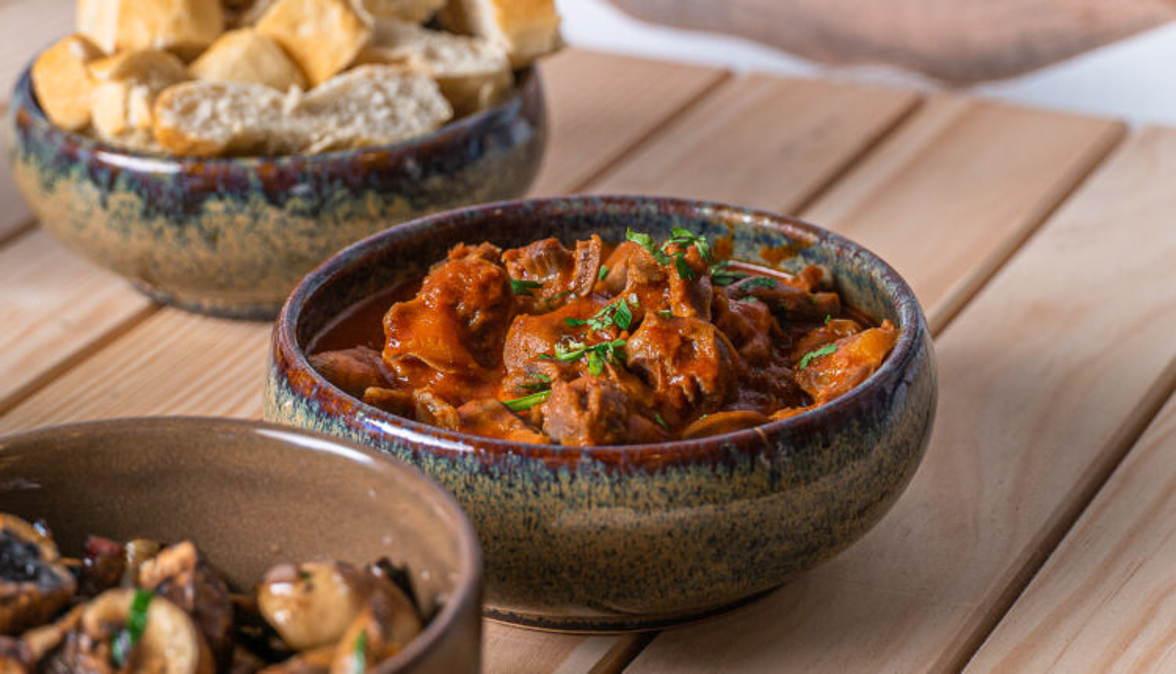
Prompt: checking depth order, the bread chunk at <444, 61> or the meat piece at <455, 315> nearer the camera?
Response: The nearer one is the meat piece.

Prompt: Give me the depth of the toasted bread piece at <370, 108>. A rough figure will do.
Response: Estimated at 0.65 m.

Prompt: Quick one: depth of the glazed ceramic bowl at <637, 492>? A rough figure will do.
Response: 0.48 m from the camera.

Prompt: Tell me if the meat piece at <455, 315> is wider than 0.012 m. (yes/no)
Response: Yes

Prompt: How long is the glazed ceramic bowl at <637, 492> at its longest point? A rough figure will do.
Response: 0.14 m or so.

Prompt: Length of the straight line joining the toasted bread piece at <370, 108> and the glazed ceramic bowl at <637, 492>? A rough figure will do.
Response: Around 0.21 m.

